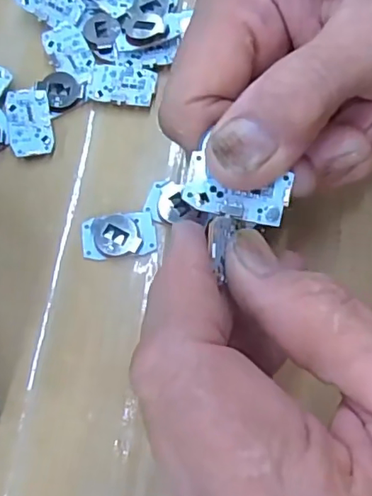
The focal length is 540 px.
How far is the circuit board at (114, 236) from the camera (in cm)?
21.8
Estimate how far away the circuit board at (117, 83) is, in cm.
23.5
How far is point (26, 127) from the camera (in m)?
0.228
